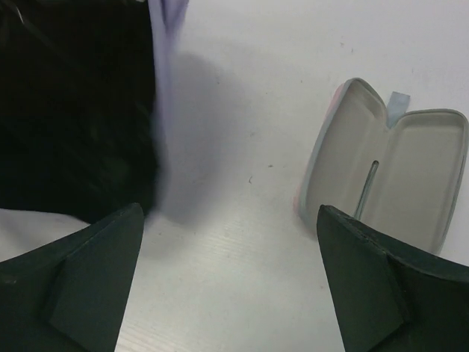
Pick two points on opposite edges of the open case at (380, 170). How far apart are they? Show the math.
Real size ≈ 14.2 cm
Edge pixels: (313, 147), (457, 196)
Size in the image = √((457 − 313)² + (196 − 147)²) = 152 px
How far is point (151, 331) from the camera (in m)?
0.330
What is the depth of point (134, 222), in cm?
13.6
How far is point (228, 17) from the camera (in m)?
0.455
